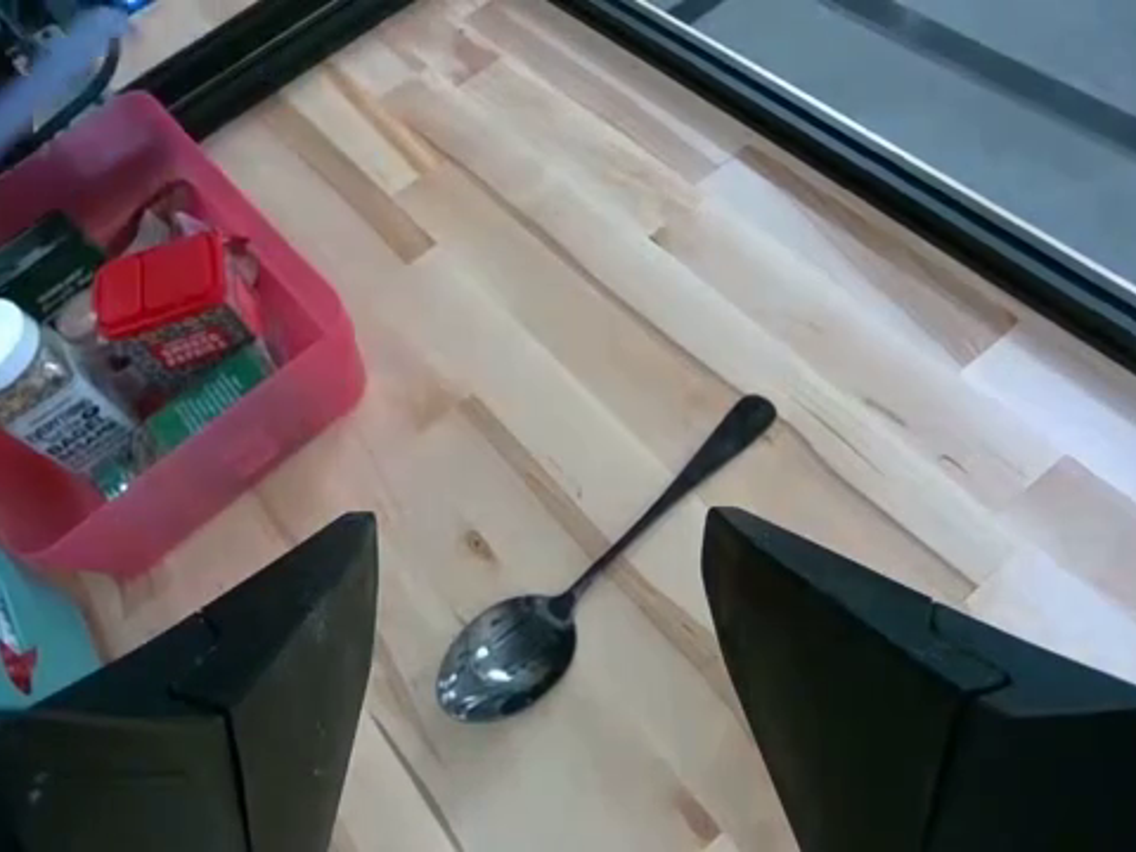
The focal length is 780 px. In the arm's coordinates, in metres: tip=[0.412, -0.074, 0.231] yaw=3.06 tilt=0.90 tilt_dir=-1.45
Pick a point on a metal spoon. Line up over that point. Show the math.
Metal spoon: pixel (512, 656)
Going straight down, the gripper lands at: (656, 752)
Offset right in the image ≈ -0.055 m
Offset up in the image ≈ 0.037 m
Image right, in the arm's axes = (cos(yaw), sin(yaw)) = (cos(3.06), sin(3.06)) = (-0.997, 0.082)
Image up, in the arm's axes = (-sin(yaw), cos(yaw)) = (-0.082, -0.997)
Move = offset right * image right + offset up * image up = -0.055 * (-0.997, 0.082) + 0.037 * (-0.082, -0.997) = (0.052, -0.041) m
Target = tip + move = (0.412, -0.074) + (0.052, -0.041) = (0.464, -0.115) m
Length of the move = sqrt(0.052^2 + (-0.041)^2) = 0.066 m
Lined up before moving (within 0.02 m)? 0.066 >= 0.02, so no
